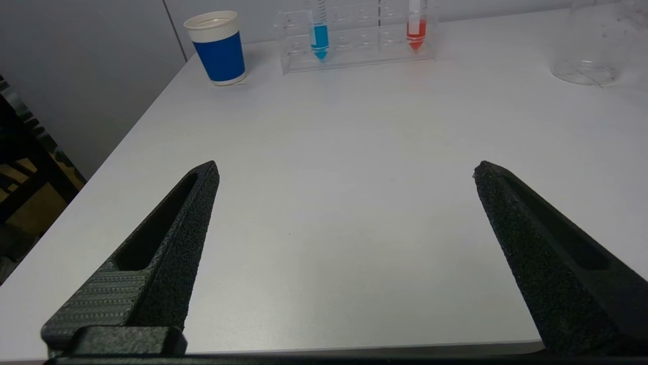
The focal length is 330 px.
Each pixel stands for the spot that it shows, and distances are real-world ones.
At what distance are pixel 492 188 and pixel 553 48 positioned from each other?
512mm

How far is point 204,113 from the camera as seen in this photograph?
455 millimetres

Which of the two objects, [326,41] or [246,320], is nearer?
[246,320]

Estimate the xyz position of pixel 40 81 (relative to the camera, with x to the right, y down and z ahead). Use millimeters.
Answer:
(-643, -225, 742)

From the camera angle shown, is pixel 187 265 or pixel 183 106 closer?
pixel 187 265

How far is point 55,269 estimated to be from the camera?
27.7 centimetres

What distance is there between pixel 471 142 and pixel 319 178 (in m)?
0.161

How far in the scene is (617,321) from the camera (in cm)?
6.1

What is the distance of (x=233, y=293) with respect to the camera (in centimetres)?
24.0

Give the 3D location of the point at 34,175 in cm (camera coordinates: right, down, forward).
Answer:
(-73.2, -1.1, 82.7)

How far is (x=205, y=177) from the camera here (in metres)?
0.108

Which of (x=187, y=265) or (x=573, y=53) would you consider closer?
(x=187, y=265)

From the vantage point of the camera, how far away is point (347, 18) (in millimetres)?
634

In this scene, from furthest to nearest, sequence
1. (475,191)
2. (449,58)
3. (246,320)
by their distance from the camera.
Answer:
1. (449,58)
2. (475,191)
3. (246,320)

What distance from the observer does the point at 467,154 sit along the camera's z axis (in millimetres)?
323

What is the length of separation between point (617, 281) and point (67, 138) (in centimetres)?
107.9

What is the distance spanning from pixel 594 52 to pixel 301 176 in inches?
15.02

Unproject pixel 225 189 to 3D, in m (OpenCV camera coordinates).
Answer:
(-0.096, 0.009, 0.328)

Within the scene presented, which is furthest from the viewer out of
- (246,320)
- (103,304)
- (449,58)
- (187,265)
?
(449,58)

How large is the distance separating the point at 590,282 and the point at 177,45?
77.4 centimetres

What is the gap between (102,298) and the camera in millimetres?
68

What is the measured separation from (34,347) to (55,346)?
0.786ft

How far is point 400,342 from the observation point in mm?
202
